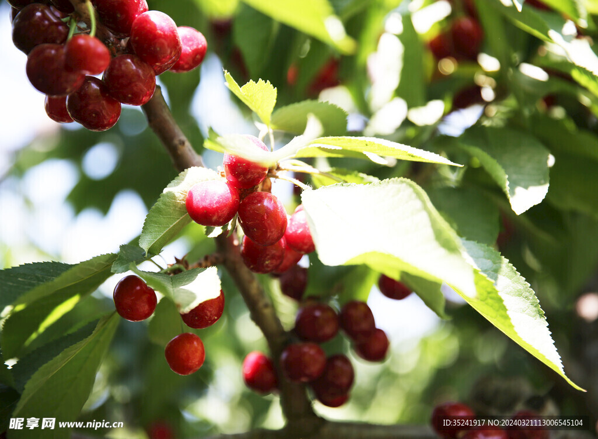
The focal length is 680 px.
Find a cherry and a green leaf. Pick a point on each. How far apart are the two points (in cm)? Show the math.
Cherry: at (156, 40), depth ≈ 23.4 cm
Green leaf: at (423, 252), depth ≈ 19.7 cm
Gap in the image plane ≈ 11.1 cm
Depth gap = 23.4 − 19.7 = 3.7 cm
Total distance = √(gap in the image plane² + depth gap²) = √(11.1² + 3.7²) = 11.7 cm
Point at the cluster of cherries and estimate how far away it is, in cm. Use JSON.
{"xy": [318, 333], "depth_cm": 33.6}
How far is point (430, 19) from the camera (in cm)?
42.2
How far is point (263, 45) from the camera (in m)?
0.361
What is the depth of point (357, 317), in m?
0.346
